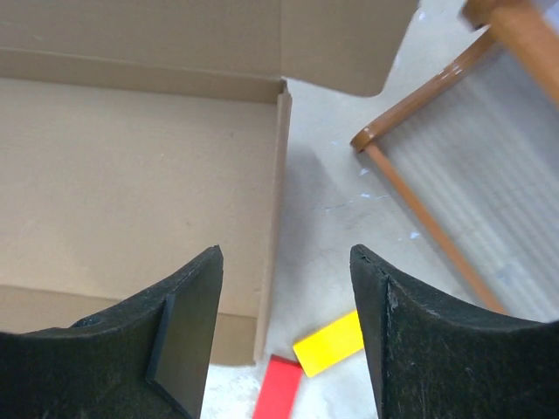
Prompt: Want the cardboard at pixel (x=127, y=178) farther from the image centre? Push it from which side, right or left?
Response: right

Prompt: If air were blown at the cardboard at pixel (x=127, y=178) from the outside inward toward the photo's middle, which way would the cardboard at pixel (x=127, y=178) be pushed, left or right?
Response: right

